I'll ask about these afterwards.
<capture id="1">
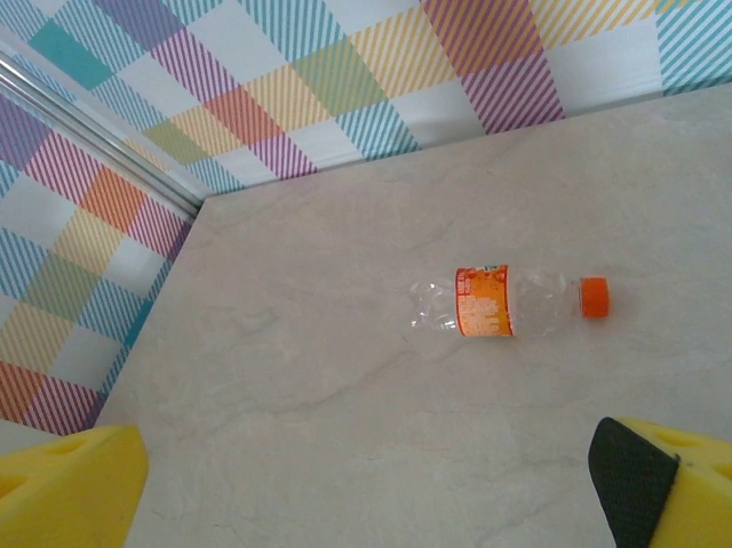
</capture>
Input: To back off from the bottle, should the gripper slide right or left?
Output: left
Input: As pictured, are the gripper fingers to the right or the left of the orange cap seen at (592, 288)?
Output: left
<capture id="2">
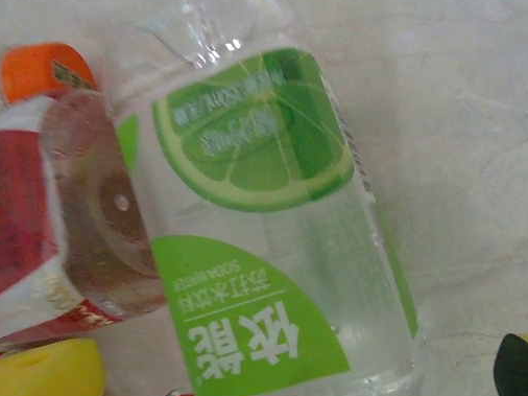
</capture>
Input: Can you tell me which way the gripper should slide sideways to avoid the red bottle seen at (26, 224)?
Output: right
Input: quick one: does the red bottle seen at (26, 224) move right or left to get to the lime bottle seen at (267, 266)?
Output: right
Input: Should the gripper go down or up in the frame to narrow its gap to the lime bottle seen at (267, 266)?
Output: up
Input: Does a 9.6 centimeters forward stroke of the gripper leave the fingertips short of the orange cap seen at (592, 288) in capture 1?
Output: yes
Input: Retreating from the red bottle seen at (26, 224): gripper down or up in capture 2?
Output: down
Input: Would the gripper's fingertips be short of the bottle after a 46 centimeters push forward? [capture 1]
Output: no
